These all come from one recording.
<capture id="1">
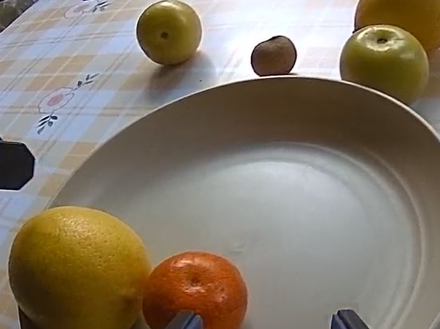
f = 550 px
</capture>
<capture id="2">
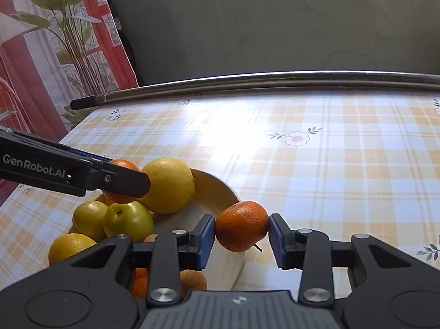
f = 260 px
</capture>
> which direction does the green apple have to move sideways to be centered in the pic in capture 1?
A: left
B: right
A: left
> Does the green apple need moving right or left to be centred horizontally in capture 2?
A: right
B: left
A: right
